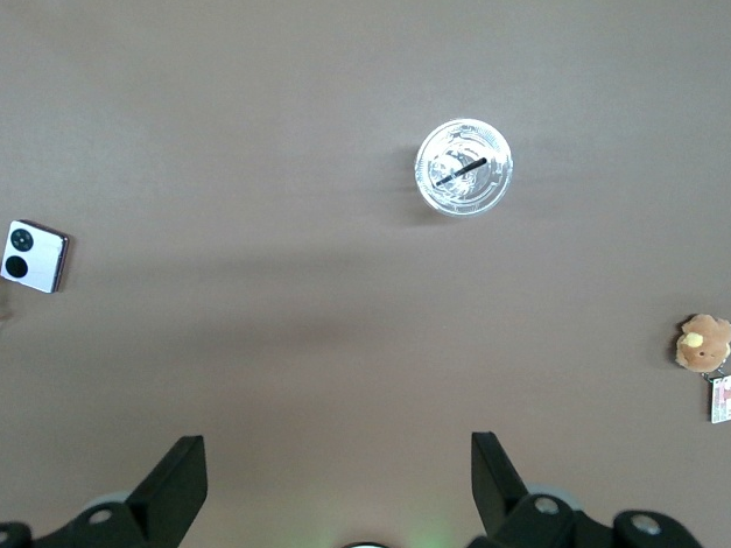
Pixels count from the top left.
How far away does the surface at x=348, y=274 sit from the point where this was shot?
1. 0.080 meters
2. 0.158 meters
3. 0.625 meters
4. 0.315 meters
3.

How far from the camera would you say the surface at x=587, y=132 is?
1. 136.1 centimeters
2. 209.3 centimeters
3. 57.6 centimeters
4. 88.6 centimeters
3.

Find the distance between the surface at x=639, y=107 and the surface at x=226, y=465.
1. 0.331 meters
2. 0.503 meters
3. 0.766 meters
3.

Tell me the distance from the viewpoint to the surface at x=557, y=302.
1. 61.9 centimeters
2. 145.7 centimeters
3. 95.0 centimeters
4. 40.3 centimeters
1.

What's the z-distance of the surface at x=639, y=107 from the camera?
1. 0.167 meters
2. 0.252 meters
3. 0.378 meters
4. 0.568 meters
4.

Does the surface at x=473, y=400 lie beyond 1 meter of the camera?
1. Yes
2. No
2.

